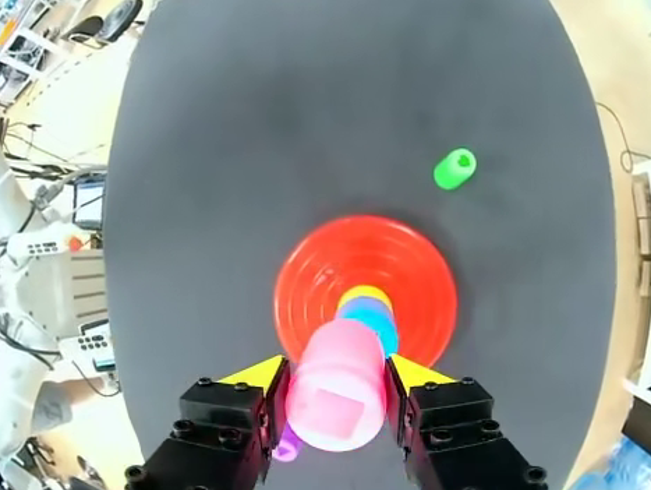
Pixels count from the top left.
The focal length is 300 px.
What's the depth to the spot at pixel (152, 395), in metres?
0.319 m.
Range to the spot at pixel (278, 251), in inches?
11.4 in.
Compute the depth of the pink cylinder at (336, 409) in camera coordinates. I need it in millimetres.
78 mm.
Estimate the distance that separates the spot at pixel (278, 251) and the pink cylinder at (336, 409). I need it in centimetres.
22.2 cm.
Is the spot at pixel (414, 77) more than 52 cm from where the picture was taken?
No.
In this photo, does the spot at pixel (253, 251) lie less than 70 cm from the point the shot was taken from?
Yes.
